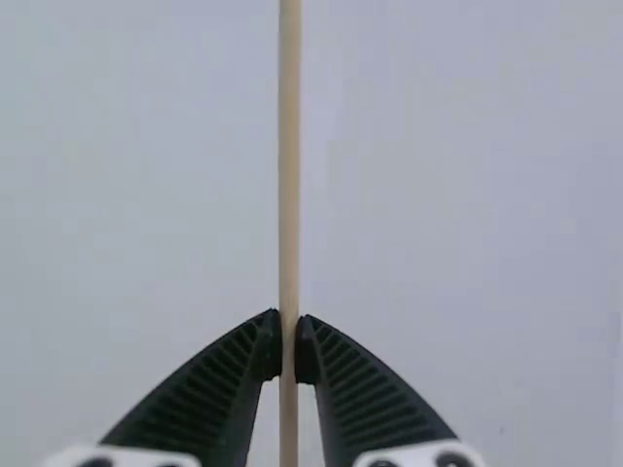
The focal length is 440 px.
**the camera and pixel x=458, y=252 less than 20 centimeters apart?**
no

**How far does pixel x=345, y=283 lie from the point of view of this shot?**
about 35.6 centimeters

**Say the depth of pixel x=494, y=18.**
about 33.1 centimeters

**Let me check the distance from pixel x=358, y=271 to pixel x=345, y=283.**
about 1.5 centimeters

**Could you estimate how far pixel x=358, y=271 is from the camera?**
about 35.5 centimeters

